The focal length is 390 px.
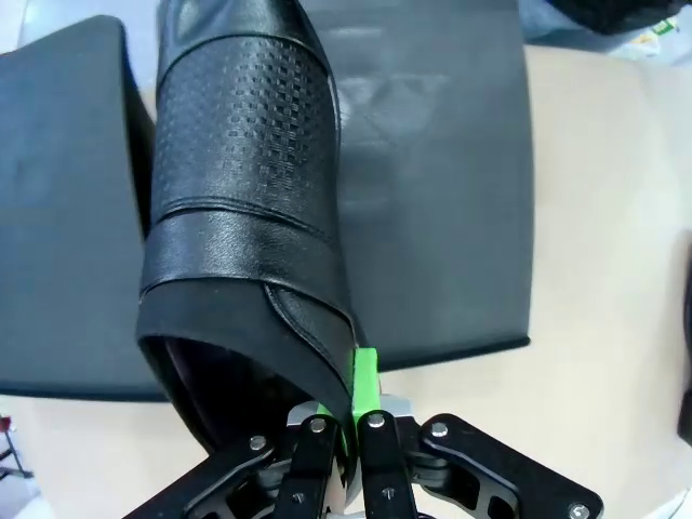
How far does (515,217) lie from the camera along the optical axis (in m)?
0.23

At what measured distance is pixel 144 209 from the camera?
0.674 feet

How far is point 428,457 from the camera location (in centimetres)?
9.5

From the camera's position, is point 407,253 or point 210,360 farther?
point 407,253

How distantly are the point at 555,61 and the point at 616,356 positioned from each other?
0.30m

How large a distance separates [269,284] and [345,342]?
0.03m

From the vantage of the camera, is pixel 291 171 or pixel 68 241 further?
pixel 68 241

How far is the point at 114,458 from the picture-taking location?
300mm

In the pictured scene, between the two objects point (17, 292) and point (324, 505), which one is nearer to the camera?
point (324, 505)

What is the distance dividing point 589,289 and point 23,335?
47.2 centimetres

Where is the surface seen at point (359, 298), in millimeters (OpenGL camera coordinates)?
(7, -20, -233)

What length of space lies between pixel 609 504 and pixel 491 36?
511 mm

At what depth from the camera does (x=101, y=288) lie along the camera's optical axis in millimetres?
210

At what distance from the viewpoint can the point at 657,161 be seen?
0.32 metres

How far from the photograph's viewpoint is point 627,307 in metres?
0.32

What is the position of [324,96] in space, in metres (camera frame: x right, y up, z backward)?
(-0.008, 0.060, -0.130)

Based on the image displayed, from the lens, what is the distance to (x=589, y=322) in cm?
32.1

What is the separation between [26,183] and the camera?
18.1 centimetres

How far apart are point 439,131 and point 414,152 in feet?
0.06

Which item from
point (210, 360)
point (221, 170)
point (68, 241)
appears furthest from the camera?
point (68, 241)

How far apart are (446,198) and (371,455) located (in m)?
0.16

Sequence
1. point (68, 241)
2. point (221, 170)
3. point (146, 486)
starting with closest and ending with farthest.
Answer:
1. point (221, 170)
2. point (68, 241)
3. point (146, 486)

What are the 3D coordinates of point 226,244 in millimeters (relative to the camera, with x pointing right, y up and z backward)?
(-33, 6, -103)
